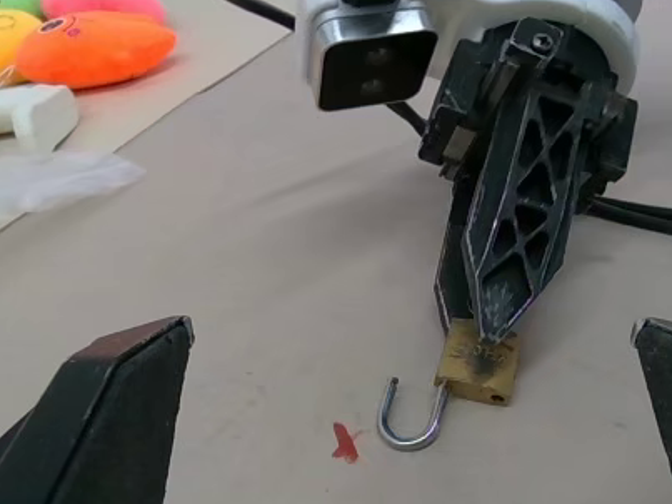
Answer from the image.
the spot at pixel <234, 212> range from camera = 30.6 cm
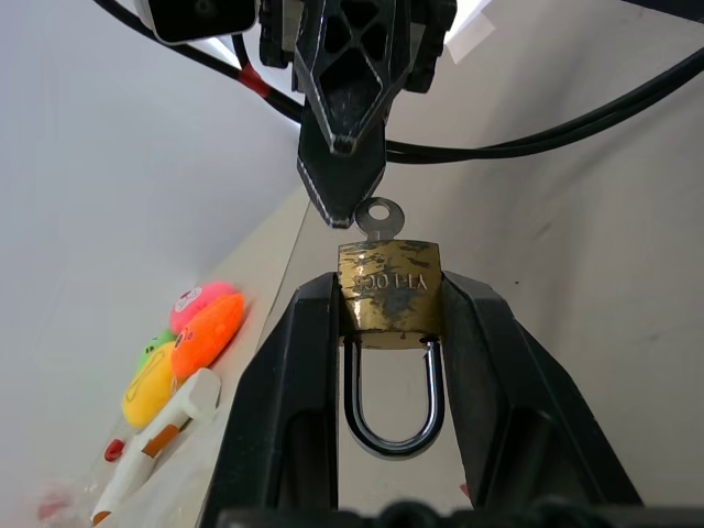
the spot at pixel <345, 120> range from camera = 9.5 cm
